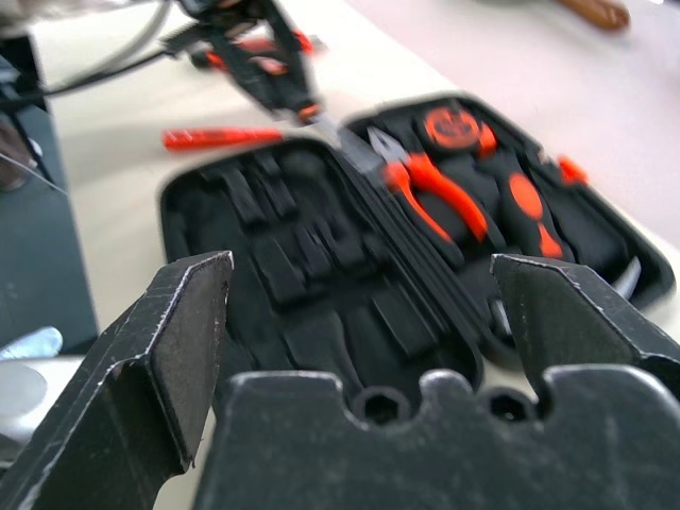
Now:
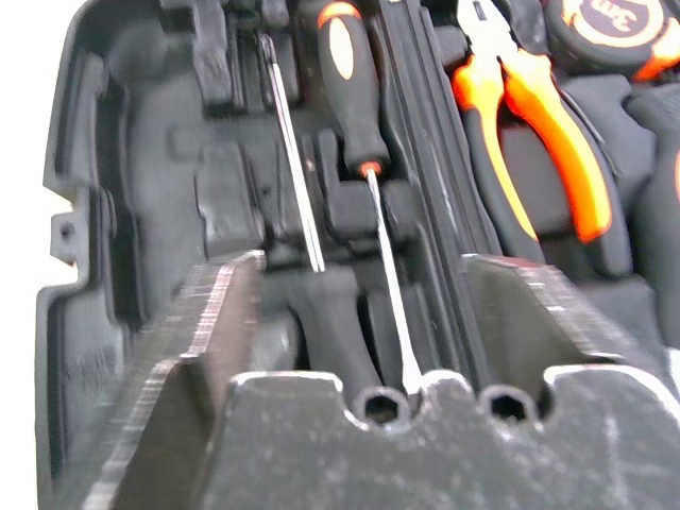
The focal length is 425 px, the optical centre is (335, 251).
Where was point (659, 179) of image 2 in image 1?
[505, 199]
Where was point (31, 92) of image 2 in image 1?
[128, 247]
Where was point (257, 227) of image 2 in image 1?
[299, 274]
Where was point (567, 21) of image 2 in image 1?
[431, 137]
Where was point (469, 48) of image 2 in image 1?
[383, 161]
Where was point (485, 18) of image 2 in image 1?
[386, 144]
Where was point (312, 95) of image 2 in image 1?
[304, 205]
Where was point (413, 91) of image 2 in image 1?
[361, 188]
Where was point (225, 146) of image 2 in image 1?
[263, 241]
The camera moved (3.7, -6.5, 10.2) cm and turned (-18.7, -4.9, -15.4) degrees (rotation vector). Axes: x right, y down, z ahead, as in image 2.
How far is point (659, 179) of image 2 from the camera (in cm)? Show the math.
In image 1: (505, 199)
Lens distortion: small
With the camera's turn undone = (505, 199) rotated by (18.7, 4.9, 15.4) degrees = (594, 104)
Disparity in y = 104 - 179 = -75 px
Pixels from centre = 104 - 251 = -147 px
Depth = (focal length · move down - pixels from centre · move ahead) / disparity = (425 · (-6.5) - (-147) · 10.2) / (-75) = (-2762.5 - (-1499.4)) / (-75) = -1263.1 / (-75) = 16.8 cm
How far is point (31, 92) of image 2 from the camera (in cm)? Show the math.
In image 1: (128, 247)
Lens distortion: small
With the camera's turn undone = (128, 247) rotated by (18.7, 4.9, 15.4) degrees = (185, 53)
Disparity in x = 185 - 31 = 154 px
Pixels from centre = 185 - 335 = -150 px
Depth = (focal length · move right - pixels from centre · move ahead) / disparity = (425 · 3.7 - (-150) · 10.2) / 154 = (1572.5 - (-1530)) / 154 = 3102.5 / 154 = 20.1 cm
